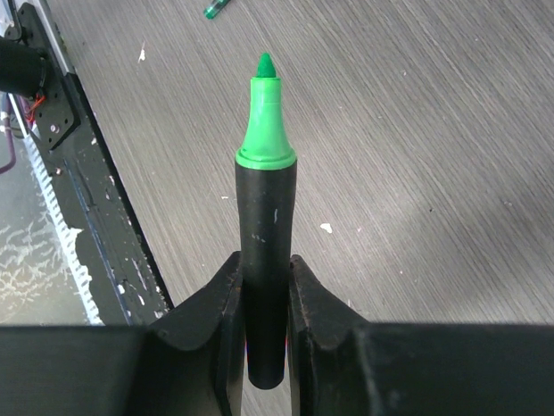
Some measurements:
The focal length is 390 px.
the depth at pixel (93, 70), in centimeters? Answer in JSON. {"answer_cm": 46.2}
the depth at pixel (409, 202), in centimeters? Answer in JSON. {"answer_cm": 28.9}
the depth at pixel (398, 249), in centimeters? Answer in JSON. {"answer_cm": 29.2}
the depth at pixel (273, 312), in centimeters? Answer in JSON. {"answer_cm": 11.3}
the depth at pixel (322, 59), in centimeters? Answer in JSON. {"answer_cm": 31.9}
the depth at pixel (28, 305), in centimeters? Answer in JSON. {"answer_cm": 53.1}
